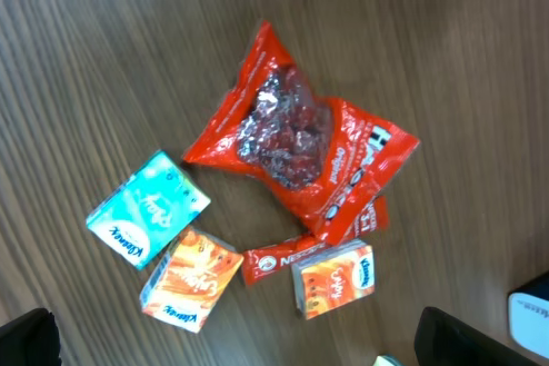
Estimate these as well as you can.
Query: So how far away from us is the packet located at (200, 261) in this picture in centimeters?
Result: The z-distance from the camera to the packet located at (200, 261) is 27.6cm.
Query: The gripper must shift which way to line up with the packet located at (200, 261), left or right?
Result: The packet located at (200, 261) is positioned to the gripper's left.
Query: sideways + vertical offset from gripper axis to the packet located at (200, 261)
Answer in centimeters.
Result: The alignment correction needed for the packet located at (200, 261) in the tool frame is 2.8cm left and 9.1cm down.
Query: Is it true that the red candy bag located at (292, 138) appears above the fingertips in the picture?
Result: Yes.
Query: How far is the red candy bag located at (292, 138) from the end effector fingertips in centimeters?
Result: Measured from the fingertips, the red candy bag located at (292, 138) is 19.3cm away.
